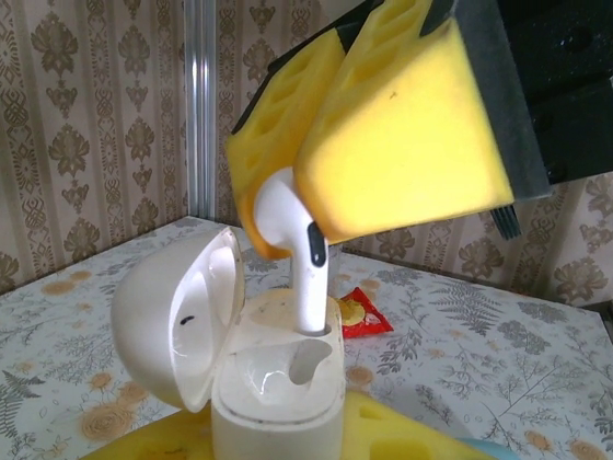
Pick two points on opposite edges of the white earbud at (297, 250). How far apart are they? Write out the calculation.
Real span ≈ 2.8 cm
Opposite edges: (268, 178), (326, 319)
Span in the image = √((326 − 268)² + (319 − 178)²) = 152 px
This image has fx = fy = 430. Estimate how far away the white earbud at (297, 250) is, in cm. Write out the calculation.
Distance from the camera = focal length × real span / span in the image = 430 × 2.8 / 152 = 7.9 cm
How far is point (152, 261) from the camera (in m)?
0.070
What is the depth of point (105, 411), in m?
0.372
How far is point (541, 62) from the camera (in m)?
0.106
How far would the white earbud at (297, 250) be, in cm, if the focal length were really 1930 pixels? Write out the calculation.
Distance from the camera = focal length × real span / span in the image = 1930 × 2.8 / 152 = 35.6 cm
